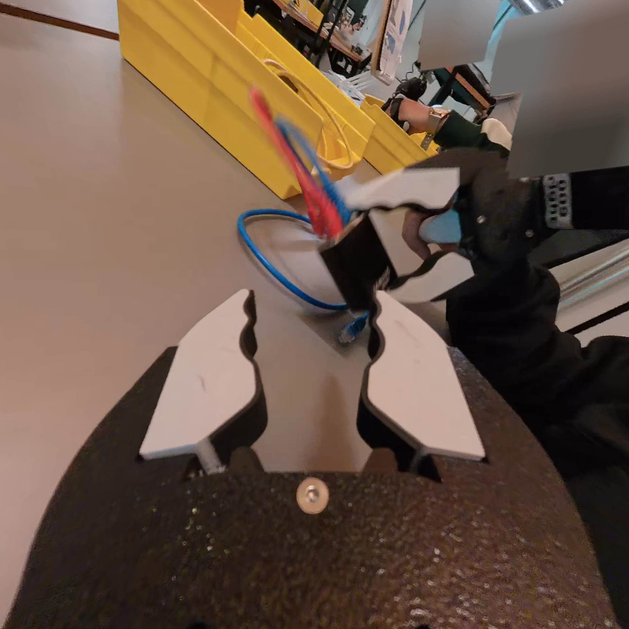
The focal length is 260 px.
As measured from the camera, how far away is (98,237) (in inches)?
7.08

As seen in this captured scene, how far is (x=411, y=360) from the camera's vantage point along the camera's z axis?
0.08 m

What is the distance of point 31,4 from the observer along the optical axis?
28.8 centimetres

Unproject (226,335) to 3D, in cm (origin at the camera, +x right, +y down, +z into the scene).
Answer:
(-3.2, 0.7, 9.4)

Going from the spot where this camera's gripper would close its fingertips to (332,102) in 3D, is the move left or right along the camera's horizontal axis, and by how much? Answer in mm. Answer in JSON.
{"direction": "right", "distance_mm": 29}

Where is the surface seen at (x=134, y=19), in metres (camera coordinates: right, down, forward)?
(-0.199, -0.326, 0.291)

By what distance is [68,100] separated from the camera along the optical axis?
0.24 m

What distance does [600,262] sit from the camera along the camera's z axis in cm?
298.3

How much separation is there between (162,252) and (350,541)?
0.708 ft

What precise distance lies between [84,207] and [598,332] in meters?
3.17

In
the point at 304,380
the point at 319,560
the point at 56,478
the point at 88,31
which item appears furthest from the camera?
the point at 88,31

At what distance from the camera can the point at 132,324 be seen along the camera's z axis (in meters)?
0.16

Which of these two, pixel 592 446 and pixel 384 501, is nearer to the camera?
pixel 384 501

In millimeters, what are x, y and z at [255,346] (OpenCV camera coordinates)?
(-24, 13, 107)

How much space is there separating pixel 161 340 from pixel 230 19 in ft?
1.73

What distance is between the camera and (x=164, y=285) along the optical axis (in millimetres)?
186

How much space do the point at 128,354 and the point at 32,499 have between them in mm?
68

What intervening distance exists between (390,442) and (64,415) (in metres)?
0.15

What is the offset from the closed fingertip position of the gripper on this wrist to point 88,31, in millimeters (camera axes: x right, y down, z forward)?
(-280, -341, 185)

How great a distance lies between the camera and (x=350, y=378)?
230 mm

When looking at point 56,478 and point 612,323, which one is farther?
point 612,323

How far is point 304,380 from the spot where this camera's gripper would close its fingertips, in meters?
0.09

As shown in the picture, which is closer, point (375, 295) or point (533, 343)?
point (375, 295)

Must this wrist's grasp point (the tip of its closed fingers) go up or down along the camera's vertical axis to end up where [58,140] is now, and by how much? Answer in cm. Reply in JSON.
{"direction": "up", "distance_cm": 12.6}

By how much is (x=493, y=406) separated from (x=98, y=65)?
0.47 m

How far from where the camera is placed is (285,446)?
168mm

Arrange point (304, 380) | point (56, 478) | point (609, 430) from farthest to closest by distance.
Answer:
1. point (609, 430)
2. point (304, 380)
3. point (56, 478)
